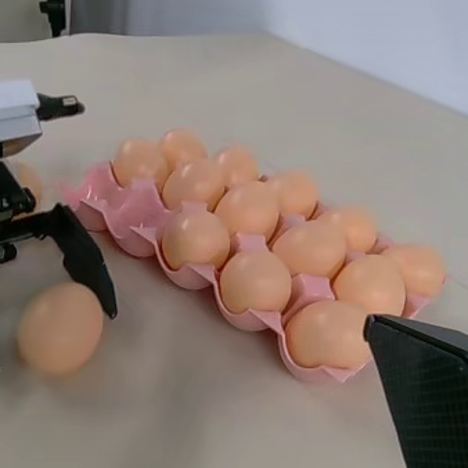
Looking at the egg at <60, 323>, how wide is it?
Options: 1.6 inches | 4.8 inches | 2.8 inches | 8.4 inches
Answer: 1.6 inches
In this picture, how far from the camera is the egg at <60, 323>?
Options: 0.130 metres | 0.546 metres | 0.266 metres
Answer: 0.266 metres
